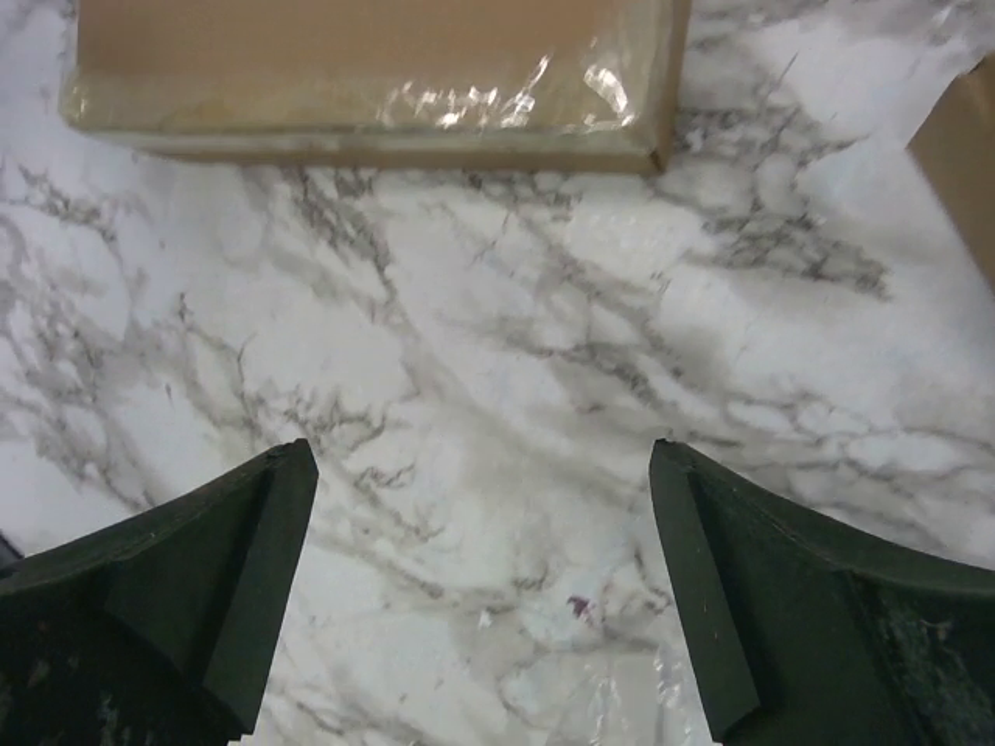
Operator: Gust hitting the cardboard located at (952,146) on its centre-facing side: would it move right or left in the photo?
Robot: right
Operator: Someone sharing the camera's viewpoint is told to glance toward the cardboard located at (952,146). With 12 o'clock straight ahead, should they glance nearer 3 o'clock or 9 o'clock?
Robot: 3 o'clock
